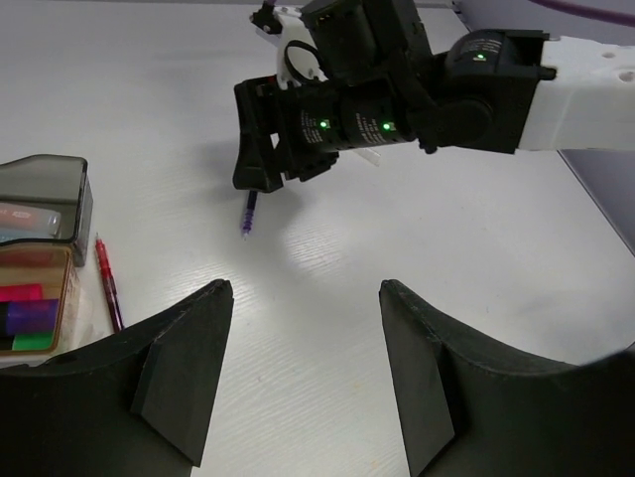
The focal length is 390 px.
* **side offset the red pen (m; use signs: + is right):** -0.19
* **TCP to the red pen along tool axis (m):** 0.13
